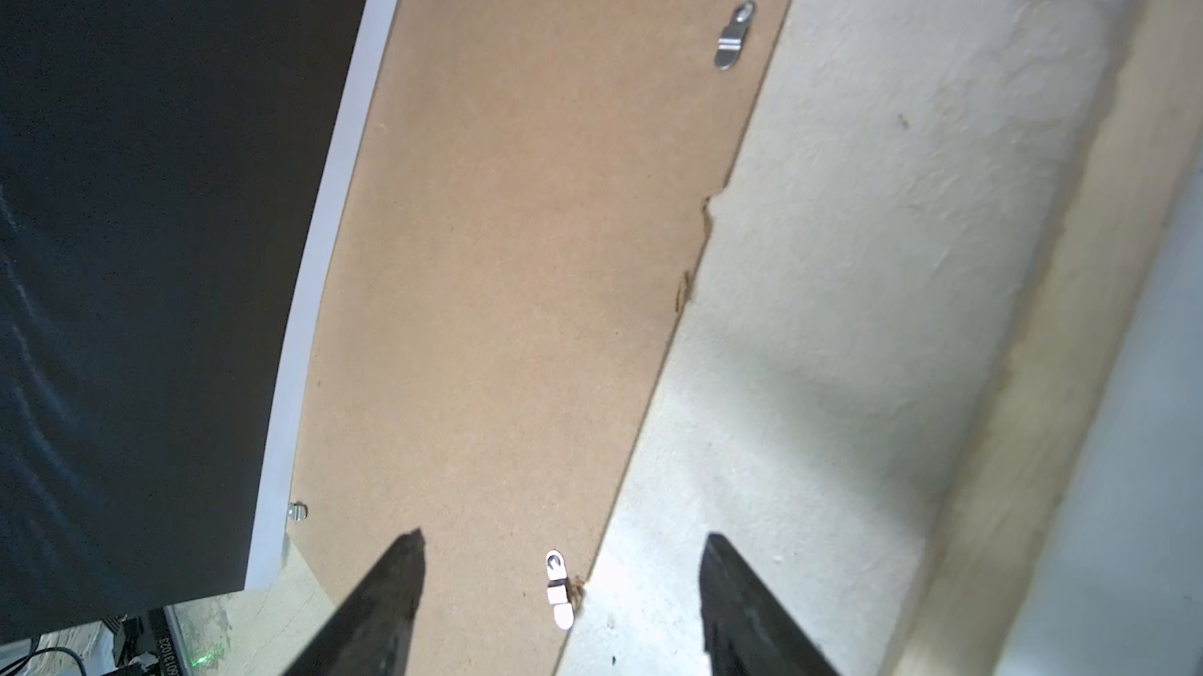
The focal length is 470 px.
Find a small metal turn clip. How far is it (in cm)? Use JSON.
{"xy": [732, 35], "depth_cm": 16.4}
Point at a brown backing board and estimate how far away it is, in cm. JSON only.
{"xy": [556, 120], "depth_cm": 20.7}
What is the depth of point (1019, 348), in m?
0.101
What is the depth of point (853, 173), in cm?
13.9
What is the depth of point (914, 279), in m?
0.128
